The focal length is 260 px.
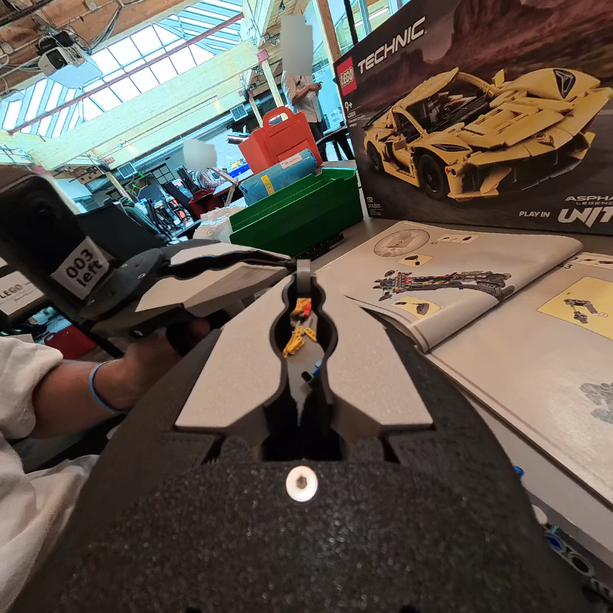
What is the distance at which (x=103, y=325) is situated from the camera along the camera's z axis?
0.549 ft

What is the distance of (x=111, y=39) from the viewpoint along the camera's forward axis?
12.087ft

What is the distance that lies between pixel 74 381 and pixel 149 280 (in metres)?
0.21

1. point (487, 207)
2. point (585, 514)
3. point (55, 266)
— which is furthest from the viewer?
point (487, 207)

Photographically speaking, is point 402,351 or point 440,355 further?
point 440,355

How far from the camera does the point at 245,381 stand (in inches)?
2.96

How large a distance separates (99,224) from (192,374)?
1.52 meters

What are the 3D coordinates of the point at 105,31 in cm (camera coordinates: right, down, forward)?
(-276.5, -378.0, 353.8)

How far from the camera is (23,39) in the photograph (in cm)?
327.0

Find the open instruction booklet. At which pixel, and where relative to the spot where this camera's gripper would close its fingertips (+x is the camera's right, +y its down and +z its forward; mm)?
[464, 298], offset (146, 8, 85)

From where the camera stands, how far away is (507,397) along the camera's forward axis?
0.18 meters

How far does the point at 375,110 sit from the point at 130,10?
5.65 metres

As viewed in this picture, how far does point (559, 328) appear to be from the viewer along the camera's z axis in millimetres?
201

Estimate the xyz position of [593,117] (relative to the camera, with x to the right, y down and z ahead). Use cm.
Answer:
(24.8, -16.3, 22.2)

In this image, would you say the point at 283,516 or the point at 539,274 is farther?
the point at 539,274

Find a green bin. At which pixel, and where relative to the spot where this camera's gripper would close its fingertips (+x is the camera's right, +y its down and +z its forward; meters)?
(298, 212), offset (-0.014, -0.169, 0.351)

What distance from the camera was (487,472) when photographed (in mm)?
55

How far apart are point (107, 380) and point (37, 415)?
0.475 feet

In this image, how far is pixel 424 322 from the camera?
231 millimetres
